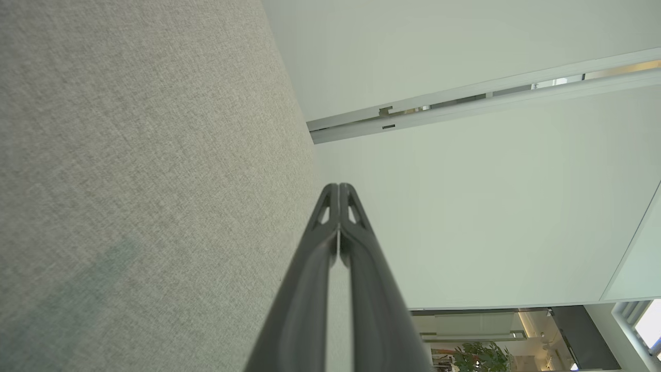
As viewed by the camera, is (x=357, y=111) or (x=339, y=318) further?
(x=357, y=111)

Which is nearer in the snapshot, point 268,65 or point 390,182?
point 268,65

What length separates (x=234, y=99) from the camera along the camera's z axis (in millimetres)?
230

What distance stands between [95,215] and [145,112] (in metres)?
0.065

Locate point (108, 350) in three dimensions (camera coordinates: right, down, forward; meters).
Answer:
(-0.110, 0.086, 0.113)

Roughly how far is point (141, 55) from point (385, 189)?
2.424 feet

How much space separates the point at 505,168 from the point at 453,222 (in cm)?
24.7

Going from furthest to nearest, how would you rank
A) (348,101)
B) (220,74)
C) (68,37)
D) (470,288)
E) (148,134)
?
(470,288)
(348,101)
(220,74)
(148,134)
(68,37)

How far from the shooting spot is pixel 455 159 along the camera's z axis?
73.7 cm

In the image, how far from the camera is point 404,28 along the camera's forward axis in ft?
1.851

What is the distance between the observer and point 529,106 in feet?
2.067

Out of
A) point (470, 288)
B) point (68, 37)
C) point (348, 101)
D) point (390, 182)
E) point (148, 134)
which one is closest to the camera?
point (68, 37)

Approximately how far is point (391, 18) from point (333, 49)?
0.144m

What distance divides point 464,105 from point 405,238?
1.681 feet

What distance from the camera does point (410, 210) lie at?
0.857 metres

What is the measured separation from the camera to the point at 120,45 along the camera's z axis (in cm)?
13.8

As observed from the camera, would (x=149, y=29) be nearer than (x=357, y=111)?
Yes

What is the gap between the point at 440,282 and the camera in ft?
3.466

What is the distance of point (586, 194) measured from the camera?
75.0 cm

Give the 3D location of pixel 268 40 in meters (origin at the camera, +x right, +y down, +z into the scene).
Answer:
(-0.086, -0.177, 0.330)

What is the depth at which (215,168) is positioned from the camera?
7.62 inches

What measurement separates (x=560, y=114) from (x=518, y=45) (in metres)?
0.229

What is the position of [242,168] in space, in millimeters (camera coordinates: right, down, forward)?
(-82, -6, 226)
